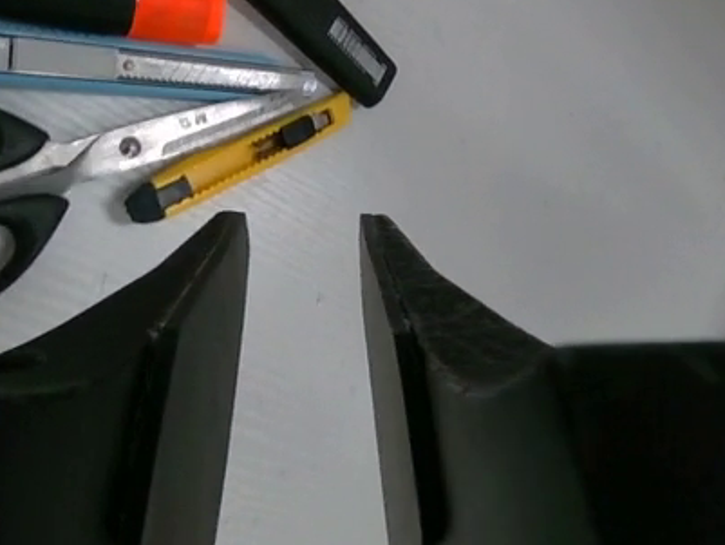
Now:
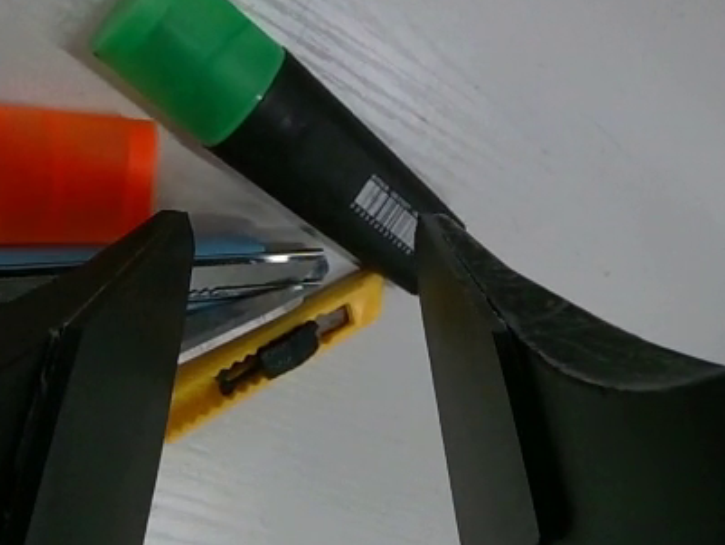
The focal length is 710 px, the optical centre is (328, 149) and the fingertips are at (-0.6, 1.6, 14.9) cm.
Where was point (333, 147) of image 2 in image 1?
out of view
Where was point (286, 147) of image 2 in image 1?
out of view
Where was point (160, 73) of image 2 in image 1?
out of view
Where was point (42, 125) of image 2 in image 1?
out of view
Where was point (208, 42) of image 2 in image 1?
out of view
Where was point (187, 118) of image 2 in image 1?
out of view
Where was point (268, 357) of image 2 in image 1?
[286, 132]
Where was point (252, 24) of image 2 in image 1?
out of view
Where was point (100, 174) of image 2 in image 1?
[195, 4]
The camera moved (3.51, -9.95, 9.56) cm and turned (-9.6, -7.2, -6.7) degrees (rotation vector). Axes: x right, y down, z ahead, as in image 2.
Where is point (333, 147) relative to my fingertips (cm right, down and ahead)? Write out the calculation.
Same point in image 1: out of view, so can't triangulate
Estimated depth ~ 15.7 cm
Right of the camera = (x - centre x) * depth / focal length = (333 - 328) * 15.7 / 710 = 0.1 cm
Down from the camera = (y - centre y) * depth / focal length = (147 - 149) * 15.7 / 710 = 0.0 cm
Offset = (right, down, depth) - fingertips = (0.1, 0.0, 15.7) - (-0.6, 1.6, 14.9) = (0.7, -1.6, 0.8) cm
If I closed now, would that point be between the fingertips? no
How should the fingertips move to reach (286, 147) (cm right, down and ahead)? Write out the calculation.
Same point in image 1: out of view, so can't triangulate
Estimated depth ~ 15.2 cm
Right of the camera = (x - centre x) * depth / focal length = (286 - 328) * 15.2 / 710 = -0.9 cm
Down from the camera = (y - centre y) * depth / focal length = (147 - 149) * 15.2 / 710 = 0.0 cm
Offset = (right, down, depth) - fingertips = (-0.9, 0.0, 15.2) - (-0.6, 1.6, 14.9) = (-0.3, -1.6, 0.3) cm
If I closed now, would that point be between the fingertips? maybe
